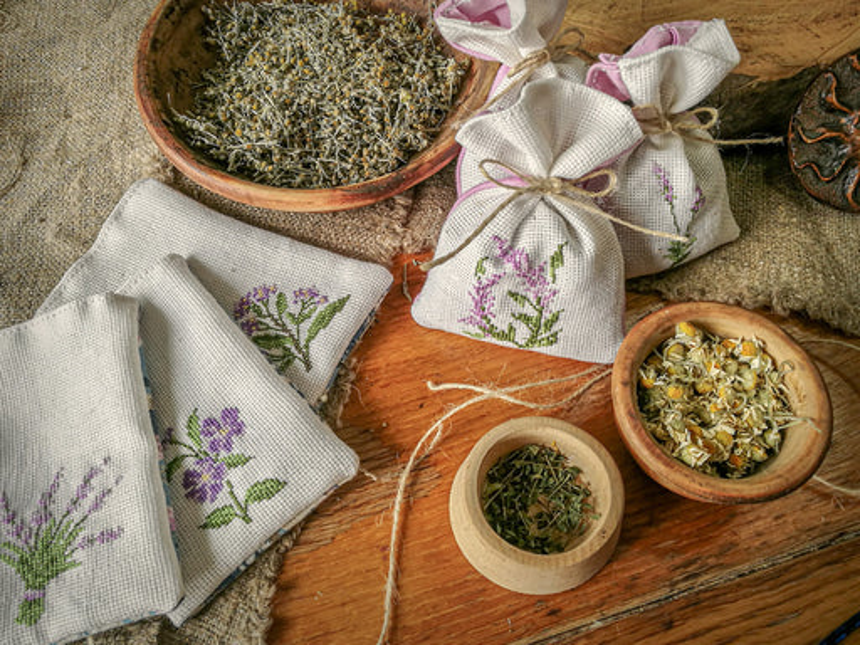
What is the depth value of the wooden bowl located at (800, 398)? No need to be exact. Say it as you would aloud. two hundred ninety-four millimetres
Give the true size of the twine bow located at (550, 190) along its longest axis. No need to be exact. Say it as you would aloud. one hundred millimetres
How wide does the wooden mortar measure? No need to be exact. Say it as you would aloud. sixty millimetres
